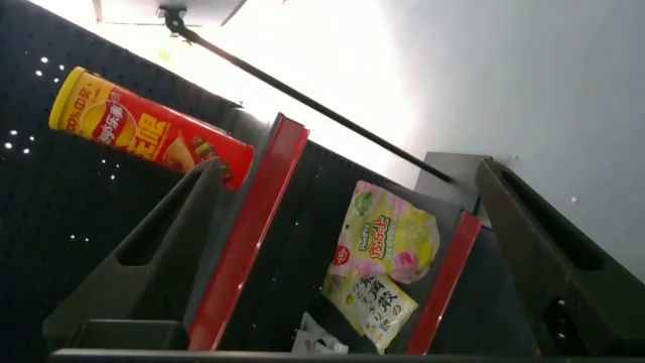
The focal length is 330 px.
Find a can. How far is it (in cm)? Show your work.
Location: (104, 114)
Endpoints: (144, 157), (162, 105)
Apparent span = sqrt((162 - 144)^2 + (157 - 105)^2) = 55 px
Physical span ≈ 6.2 cm
Depth = focal length * physical span / apparent span = 330 * 6.2 / 55 = 37.2 cm
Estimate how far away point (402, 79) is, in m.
1.737
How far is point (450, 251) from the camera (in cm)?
64.2
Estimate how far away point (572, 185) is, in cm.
102.8
